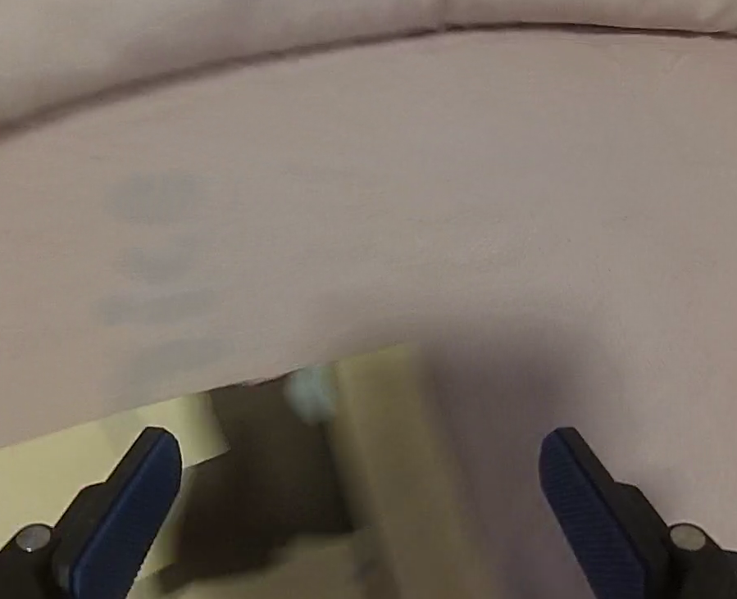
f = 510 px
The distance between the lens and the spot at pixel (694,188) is 0.193 metres.
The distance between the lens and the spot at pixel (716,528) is 0.127 metres.
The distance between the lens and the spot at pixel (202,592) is 0.126 metres.
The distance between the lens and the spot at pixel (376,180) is 0.197 metres.
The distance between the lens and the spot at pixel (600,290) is 0.171 metres.
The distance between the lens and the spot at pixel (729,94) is 0.227 metres.
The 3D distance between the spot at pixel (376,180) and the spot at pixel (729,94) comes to 0.231 metres.
